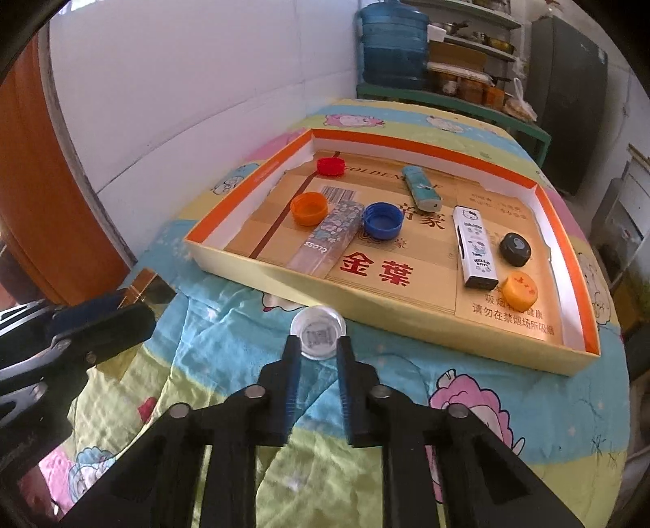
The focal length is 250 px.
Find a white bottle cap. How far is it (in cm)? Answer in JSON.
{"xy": [318, 332], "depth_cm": 13.1}
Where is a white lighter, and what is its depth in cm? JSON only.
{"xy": [474, 248], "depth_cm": 16.0}
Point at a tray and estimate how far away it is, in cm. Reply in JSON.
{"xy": [406, 321], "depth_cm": 12.3}
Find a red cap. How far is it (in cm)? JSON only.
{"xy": [330, 166], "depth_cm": 23.8}
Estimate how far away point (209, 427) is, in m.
0.06
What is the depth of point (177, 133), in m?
0.21
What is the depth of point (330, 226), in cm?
16.8
